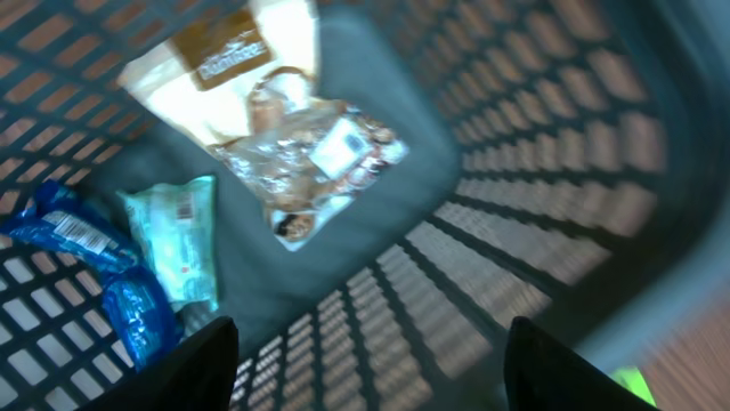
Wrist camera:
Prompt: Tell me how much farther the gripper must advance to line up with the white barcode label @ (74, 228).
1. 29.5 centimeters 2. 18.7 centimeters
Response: 2. 18.7 centimeters

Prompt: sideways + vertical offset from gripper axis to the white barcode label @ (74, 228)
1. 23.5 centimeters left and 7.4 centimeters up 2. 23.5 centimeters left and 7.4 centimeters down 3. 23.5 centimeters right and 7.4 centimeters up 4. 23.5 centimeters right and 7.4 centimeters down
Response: 2. 23.5 centimeters left and 7.4 centimeters down

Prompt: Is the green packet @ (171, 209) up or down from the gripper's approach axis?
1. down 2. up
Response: 1. down

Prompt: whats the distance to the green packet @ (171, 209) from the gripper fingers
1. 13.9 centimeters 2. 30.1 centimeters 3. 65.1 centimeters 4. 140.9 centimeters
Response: 2. 30.1 centimeters

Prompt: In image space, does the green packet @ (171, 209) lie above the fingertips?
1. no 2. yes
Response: 2. yes

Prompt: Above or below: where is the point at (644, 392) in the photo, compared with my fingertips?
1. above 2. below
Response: 2. below

